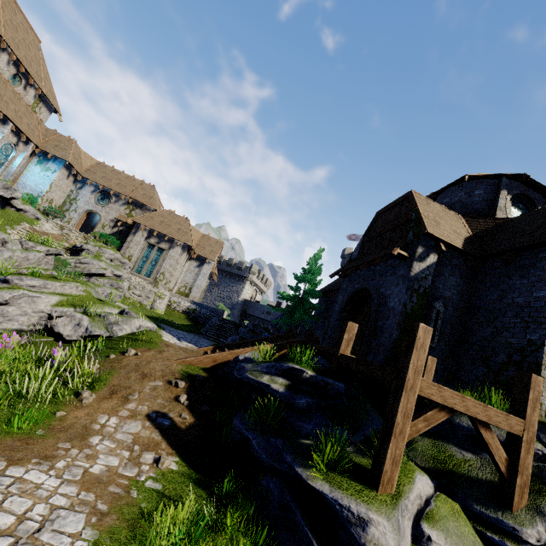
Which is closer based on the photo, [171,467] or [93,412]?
[171,467]

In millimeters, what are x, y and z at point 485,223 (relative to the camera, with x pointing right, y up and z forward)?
(10417, 2452, 13414)

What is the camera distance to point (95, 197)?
31.7 meters

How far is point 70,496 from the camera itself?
15.0 ft

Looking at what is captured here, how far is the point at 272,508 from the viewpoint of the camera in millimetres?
5293

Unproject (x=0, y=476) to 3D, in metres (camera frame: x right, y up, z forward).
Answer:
(-4.41, -3.29, 4.42)

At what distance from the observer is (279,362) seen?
26.5 feet

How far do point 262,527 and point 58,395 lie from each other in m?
5.86

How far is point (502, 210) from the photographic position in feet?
45.6

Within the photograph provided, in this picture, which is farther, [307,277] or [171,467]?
[307,277]

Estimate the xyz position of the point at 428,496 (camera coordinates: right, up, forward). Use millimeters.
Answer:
(3261, -4691, 5719)

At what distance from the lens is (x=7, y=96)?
24.0 meters

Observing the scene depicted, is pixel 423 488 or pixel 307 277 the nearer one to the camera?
pixel 423 488

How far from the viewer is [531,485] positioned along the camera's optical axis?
5805 mm

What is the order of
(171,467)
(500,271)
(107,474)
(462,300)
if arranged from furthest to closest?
(462,300), (500,271), (171,467), (107,474)

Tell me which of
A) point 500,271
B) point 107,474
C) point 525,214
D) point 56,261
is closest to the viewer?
point 107,474

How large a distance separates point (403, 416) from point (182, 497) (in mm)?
4655

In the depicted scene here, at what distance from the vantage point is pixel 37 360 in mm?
9086

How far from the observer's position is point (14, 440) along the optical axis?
209 inches

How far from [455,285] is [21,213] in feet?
106

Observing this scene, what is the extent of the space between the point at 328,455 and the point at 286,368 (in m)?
2.37

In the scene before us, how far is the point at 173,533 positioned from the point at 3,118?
34.3 meters

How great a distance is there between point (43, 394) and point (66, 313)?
5853 millimetres
